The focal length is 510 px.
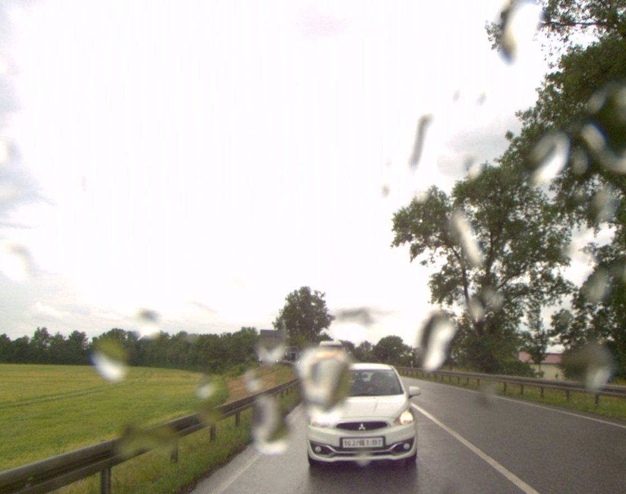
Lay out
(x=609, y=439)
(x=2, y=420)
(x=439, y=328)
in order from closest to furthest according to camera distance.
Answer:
(x=609, y=439) < (x=2, y=420) < (x=439, y=328)

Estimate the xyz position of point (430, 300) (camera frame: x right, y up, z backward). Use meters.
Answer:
(12.68, -5.47, -52.42)

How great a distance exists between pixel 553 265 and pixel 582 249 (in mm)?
3726

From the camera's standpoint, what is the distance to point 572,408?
44.0ft

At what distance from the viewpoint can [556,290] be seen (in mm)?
52055

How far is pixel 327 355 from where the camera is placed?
52778 mm

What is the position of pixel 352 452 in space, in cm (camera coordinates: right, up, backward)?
(54, -270, -634)

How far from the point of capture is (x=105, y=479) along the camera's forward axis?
5.13 m

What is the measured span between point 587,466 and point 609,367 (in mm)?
48869

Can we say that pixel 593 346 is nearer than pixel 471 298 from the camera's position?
Yes

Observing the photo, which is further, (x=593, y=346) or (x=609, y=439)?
(x=593, y=346)

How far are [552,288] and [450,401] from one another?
1574 inches

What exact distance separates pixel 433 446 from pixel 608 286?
4819 centimetres

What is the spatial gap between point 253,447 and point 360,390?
240 cm

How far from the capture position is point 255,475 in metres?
7.11

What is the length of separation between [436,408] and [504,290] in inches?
1646

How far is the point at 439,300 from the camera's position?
52.1 m

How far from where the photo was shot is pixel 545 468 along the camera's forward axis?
6537mm

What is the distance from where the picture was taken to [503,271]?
5082 centimetres

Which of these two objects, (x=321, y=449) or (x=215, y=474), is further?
(x=215, y=474)

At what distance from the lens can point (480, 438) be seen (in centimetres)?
926

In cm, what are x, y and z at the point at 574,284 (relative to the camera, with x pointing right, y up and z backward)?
(2816, -368, -5153)

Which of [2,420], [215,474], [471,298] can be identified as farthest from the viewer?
[471,298]
